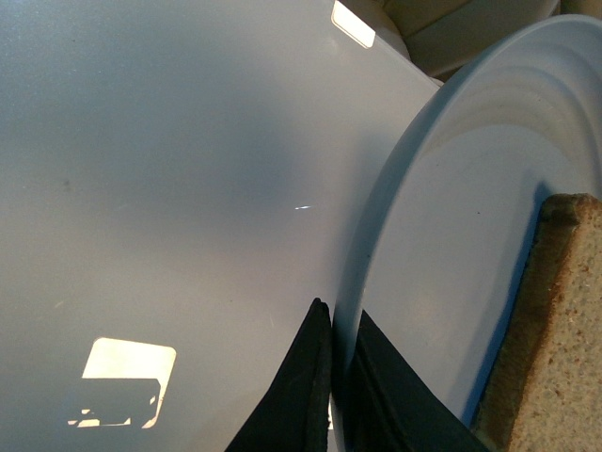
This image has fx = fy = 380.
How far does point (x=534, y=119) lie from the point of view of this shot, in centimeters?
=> 14.7 cm
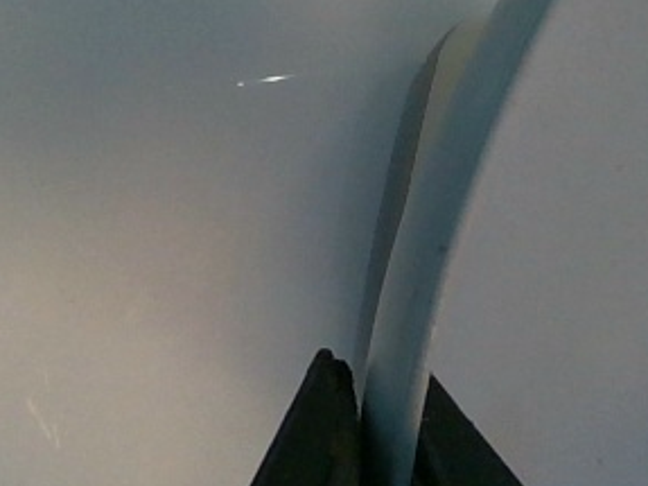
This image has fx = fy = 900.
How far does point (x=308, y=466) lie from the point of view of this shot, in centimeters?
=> 8.0 cm
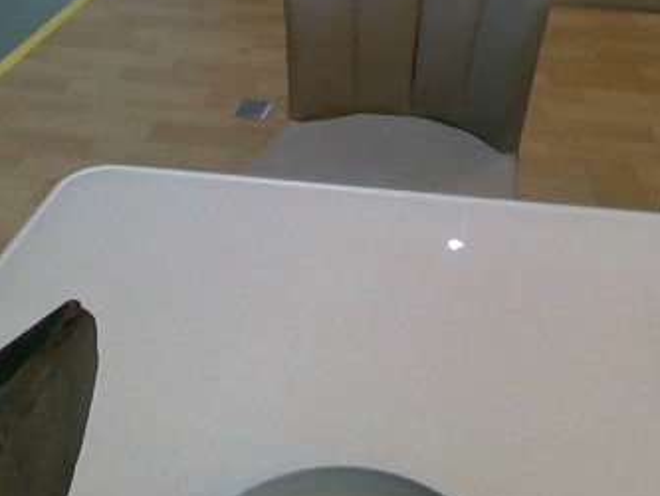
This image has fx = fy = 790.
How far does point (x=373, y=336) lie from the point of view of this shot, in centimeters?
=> 62.1 cm
